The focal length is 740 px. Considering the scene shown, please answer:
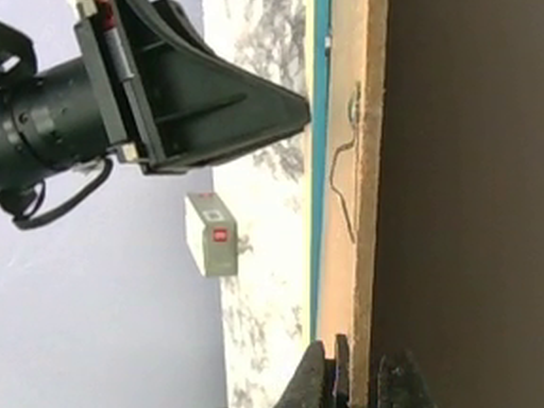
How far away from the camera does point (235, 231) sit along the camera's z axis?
2.403 feet

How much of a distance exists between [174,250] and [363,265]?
0.784m

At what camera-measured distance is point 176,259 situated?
34.84 inches

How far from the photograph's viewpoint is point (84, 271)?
865 millimetres

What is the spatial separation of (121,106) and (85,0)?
5.6 centimetres

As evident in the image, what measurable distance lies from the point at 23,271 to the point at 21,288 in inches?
0.74

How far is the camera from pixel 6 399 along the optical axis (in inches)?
33.77

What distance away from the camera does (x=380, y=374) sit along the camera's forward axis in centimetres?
11.8

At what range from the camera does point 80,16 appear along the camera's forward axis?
1.347ft

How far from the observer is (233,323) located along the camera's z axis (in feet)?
2.585

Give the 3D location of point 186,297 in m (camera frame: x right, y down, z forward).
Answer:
(-0.098, 0.110, 0.891)

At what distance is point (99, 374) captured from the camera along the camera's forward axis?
87.7 cm

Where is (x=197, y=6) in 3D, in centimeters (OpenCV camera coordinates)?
(-7.9, -21.9, 87.5)

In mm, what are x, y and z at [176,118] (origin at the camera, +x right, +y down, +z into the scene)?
(-49, -45, 413)

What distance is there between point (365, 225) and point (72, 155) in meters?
0.355

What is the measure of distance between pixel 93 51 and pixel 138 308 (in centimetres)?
51.8

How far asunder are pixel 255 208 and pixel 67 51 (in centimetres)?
32.9

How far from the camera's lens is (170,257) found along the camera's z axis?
884mm
